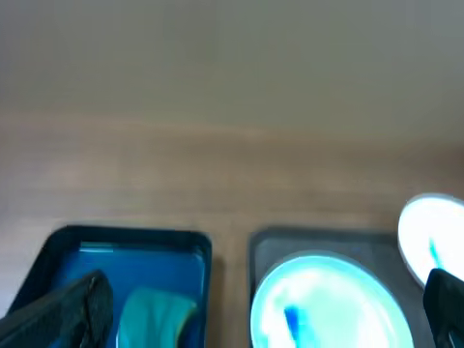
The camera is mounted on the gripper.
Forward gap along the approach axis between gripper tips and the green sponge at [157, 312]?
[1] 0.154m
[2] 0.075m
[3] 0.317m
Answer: [1] 0.154m
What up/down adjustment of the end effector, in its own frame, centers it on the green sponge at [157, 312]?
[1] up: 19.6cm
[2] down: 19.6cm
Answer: [2] down: 19.6cm
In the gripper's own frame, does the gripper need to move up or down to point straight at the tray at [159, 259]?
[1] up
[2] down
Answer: [2] down
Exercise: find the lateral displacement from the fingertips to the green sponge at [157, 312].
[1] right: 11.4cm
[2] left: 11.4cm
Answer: [2] left: 11.4cm
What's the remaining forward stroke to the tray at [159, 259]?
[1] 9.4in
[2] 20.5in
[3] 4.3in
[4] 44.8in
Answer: [1] 9.4in
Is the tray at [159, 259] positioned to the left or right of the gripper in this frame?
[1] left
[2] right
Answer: [1] left
